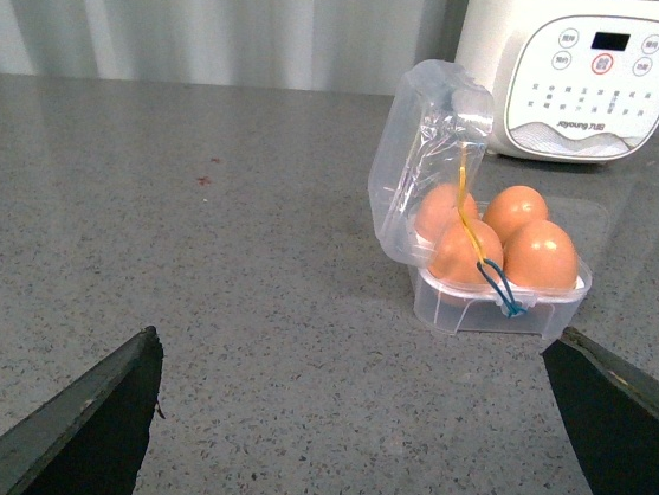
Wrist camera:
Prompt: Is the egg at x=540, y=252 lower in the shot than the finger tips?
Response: No.

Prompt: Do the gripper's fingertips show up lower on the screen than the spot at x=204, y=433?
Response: No.

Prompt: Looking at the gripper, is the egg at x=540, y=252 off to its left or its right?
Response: Confirmed: right.

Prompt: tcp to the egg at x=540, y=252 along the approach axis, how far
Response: Around 14 centimetres to go.

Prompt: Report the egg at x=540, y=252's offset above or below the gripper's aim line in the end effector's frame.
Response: It's 6 centimetres down.

